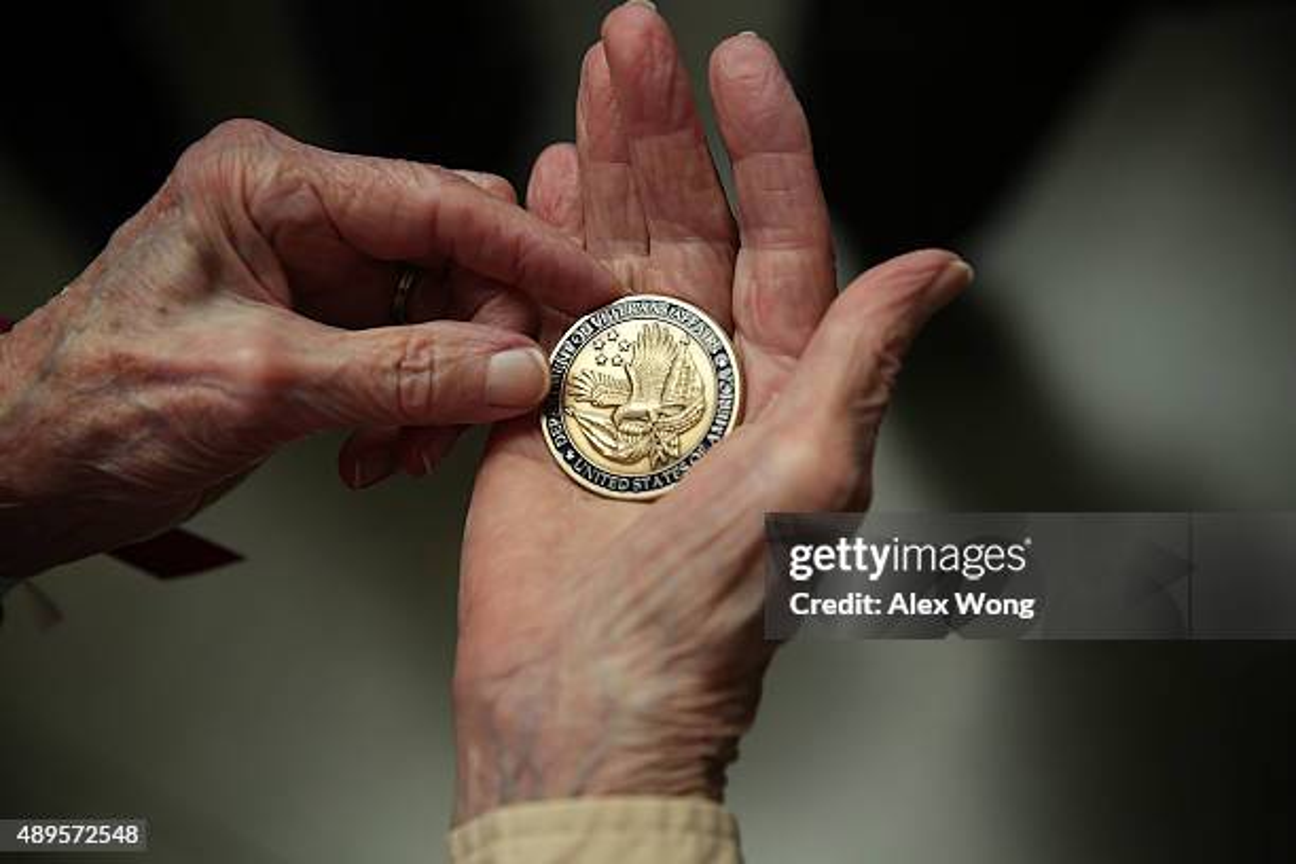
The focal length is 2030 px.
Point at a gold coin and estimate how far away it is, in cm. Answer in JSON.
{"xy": [640, 394], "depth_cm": 42.5}
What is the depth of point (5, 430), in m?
0.44
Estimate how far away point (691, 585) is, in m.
0.38
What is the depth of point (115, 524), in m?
0.46
